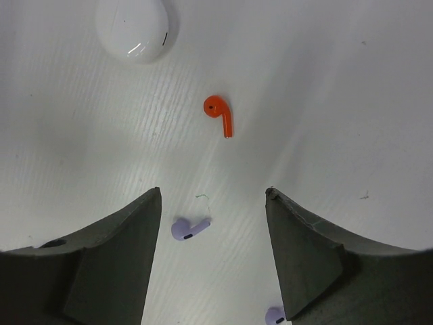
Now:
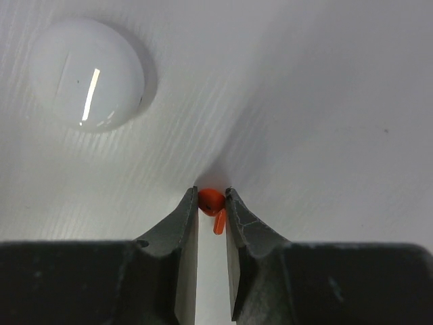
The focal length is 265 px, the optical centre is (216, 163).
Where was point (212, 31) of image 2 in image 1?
out of view
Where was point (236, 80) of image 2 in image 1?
[232, 15]
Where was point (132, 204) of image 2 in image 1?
[163, 124]
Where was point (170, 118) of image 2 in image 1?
[187, 51]
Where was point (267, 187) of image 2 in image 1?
[265, 101]
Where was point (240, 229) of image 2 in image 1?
on the gripper
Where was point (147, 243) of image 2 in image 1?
on the gripper
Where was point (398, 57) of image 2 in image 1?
out of view
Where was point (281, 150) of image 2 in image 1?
[272, 68]
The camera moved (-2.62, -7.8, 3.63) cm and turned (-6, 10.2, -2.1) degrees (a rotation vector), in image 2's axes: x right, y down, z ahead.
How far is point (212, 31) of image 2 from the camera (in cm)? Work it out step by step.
In image 1: out of view, so can't triangulate
Depth by eye ~ 12.3 cm
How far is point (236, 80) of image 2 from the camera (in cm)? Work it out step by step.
In image 1: (232, 15)
Lens distortion: small
With the camera's turn undone = (232, 15) rotated by (6, -10.2, 2.1) degrees = (190, -25)
Parallax in y = -25 - 80 = -105 px
Pixels from centre = -25 - 163 = -188 px
Depth = (focal length * move down - pixels from centre * move ahead) / parallax = (265 * (-7.8) - (-188) * 3.63) / (-105) = (-2067 - (-682.44)) / (-105) = -1384.56 / (-105) = 13.2 cm
